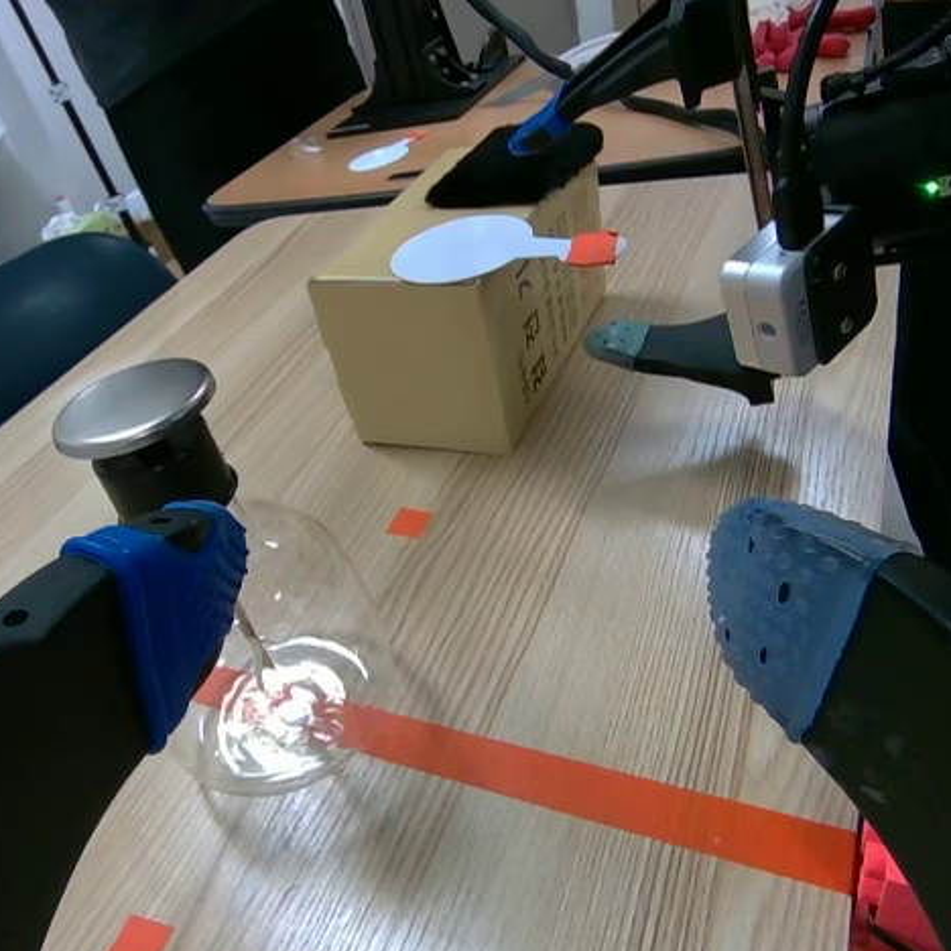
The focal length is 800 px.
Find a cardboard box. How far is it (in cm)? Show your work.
Pixel: (446, 366)
Edges: (353, 246), (539, 402)
Span in the image = sqrt((539 - 353)^2 + (402 - 246)^2) = 243 px
True span: about 12.9 cm
Distance = focal length * true span / span in the image = 800 * 12.9 / 243 = 42.5 cm
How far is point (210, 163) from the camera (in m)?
1.176
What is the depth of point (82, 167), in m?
2.273
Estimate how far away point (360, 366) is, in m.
0.426
